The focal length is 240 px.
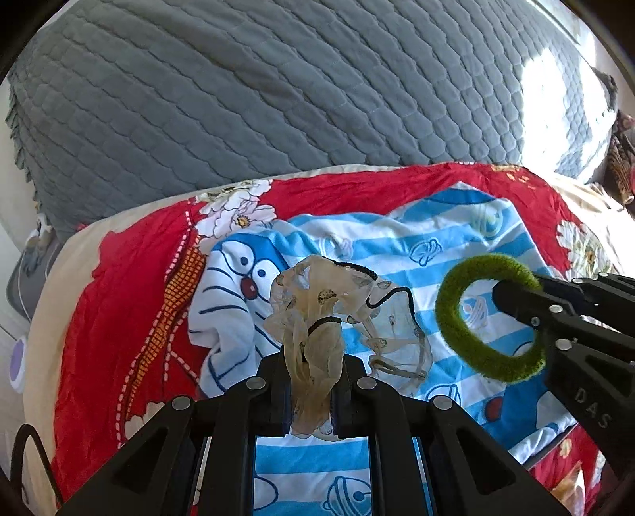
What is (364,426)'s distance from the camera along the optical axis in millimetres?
67

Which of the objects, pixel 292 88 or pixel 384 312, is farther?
pixel 292 88

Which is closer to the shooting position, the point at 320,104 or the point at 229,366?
the point at 229,366

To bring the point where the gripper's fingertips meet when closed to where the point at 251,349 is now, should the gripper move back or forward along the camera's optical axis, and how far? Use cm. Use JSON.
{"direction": "forward", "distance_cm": 3.0}

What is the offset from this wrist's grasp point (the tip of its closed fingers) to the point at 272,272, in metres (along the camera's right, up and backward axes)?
(-0.034, 0.034, -0.067)

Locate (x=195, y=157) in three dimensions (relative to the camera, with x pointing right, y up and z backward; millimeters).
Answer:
(-197, 187, -339)

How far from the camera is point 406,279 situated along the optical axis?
21.3 centimetres

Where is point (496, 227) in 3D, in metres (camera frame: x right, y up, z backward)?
(0.177, 0.043, -0.188)

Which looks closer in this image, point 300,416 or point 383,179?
point 300,416

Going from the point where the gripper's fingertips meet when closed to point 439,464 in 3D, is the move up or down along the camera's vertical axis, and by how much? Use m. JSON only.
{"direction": "down", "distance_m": 0.020}

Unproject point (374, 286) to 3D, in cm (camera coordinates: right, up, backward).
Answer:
(2.7, -0.7, -10.9)

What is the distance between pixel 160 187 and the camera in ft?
1.16

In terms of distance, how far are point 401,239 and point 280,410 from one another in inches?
6.99

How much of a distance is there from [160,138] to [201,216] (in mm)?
185

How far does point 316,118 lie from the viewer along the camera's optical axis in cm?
33.4

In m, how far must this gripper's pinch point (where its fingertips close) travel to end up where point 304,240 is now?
0.10

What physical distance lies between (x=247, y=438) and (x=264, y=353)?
0.13m

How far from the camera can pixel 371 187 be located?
0.975 feet

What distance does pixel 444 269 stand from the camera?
0.22 m

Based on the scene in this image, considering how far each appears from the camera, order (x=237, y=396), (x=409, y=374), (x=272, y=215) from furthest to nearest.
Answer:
(x=272, y=215) > (x=409, y=374) > (x=237, y=396)

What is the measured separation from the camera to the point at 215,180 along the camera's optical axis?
14.77 inches

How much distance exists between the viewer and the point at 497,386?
0.454 feet

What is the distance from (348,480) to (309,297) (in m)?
0.14

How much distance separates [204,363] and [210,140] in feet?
1.13

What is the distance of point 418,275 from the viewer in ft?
0.71

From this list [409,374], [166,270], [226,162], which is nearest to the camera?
[409,374]

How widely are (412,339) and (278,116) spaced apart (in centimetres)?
36.3
